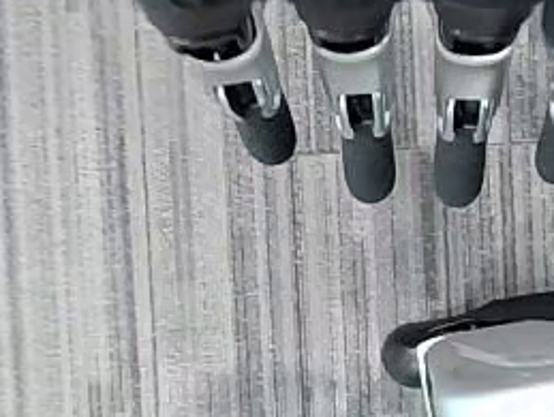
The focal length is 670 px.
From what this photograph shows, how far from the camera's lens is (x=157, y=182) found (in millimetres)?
591

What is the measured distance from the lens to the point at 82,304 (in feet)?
1.963

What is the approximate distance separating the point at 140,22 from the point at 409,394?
378 mm

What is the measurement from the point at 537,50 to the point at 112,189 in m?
0.369

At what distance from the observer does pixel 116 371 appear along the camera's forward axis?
1.935ft

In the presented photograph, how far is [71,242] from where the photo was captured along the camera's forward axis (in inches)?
23.73

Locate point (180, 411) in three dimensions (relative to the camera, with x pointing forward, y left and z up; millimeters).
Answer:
(578, 78, -170)

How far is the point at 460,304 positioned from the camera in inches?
21.19

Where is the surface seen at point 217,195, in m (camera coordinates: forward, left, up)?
(0.583, 0.046, 0.009)

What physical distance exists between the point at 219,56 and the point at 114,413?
51.3cm

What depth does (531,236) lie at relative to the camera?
52.9 cm

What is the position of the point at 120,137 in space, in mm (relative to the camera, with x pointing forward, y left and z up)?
(599, 122, 56)

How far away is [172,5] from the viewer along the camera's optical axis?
0.343ft

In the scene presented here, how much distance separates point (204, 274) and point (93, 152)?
134 millimetres

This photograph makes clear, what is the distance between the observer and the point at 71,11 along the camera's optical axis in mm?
611

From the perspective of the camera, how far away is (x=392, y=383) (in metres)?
0.547

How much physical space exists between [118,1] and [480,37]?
1.723 feet

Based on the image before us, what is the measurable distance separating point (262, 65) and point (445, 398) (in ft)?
0.452
